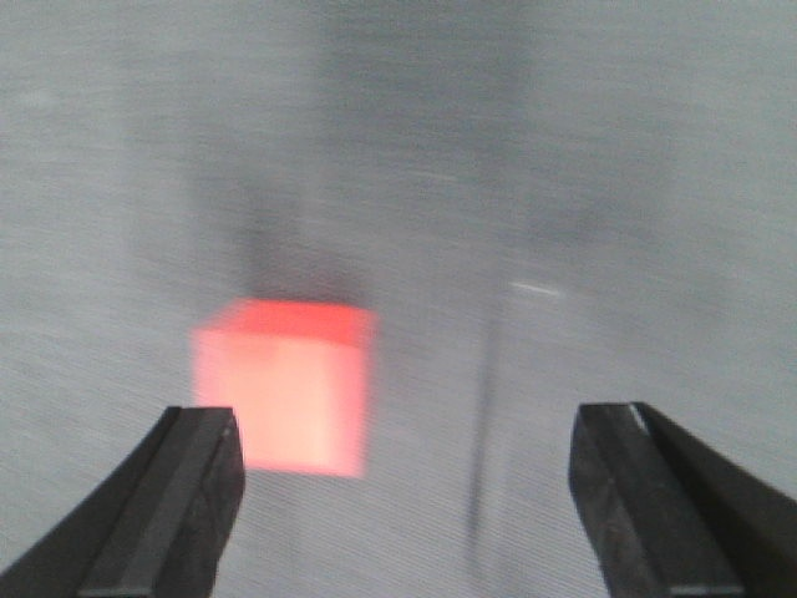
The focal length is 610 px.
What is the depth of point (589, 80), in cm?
15.5
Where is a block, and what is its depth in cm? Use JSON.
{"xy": [288, 388], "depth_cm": 14.4}
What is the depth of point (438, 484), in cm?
18.5
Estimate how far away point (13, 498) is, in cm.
19.9
